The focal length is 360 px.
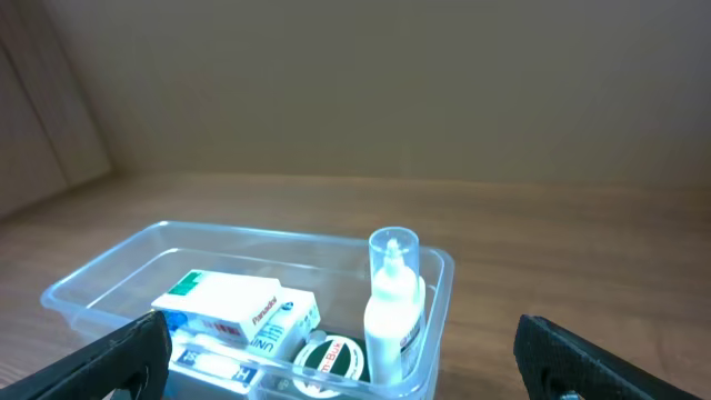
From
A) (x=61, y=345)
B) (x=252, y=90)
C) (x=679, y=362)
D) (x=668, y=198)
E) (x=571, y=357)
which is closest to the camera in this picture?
(x=571, y=357)

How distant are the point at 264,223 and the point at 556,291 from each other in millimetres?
409

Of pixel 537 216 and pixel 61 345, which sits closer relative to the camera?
pixel 61 345

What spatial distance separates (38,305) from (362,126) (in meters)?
0.528

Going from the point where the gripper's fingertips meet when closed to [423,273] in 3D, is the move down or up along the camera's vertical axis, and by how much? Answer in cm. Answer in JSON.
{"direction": "down", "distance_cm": 2.2}

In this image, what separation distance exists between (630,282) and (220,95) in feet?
2.376

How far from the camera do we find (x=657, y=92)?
470mm

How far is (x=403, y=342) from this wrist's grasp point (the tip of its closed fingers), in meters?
0.140

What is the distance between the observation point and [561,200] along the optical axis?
0.521 meters

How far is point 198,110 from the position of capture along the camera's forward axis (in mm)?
771

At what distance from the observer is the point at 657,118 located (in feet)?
1.588

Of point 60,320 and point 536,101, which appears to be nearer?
point 60,320

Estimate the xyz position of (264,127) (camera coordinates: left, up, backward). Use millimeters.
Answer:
(175, 144, -727)

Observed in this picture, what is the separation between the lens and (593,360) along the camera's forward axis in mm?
68

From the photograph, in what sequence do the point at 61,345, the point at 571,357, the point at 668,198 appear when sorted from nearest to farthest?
the point at 571,357
the point at 61,345
the point at 668,198

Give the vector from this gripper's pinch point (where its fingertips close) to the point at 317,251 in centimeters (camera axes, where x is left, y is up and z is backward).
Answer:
(3.2, -1.3, -23.5)

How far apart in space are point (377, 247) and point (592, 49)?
1.503 ft

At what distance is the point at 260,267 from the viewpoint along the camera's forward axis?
0.366 meters

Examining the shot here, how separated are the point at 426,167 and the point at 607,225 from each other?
0.283 meters

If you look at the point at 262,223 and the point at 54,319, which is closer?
the point at 54,319

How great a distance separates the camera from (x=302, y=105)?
67.2 centimetres

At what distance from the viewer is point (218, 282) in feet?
1.096

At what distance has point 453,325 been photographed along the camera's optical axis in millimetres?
336

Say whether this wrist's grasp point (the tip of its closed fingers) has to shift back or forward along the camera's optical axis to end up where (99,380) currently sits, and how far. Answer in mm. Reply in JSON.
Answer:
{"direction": "back", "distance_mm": 27}

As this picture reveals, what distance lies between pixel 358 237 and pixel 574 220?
28.6 centimetres

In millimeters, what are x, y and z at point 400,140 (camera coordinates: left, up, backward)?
(-85, 102, -633)

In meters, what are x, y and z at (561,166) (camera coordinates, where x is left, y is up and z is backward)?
(-0.326, 0.051, -0.557)
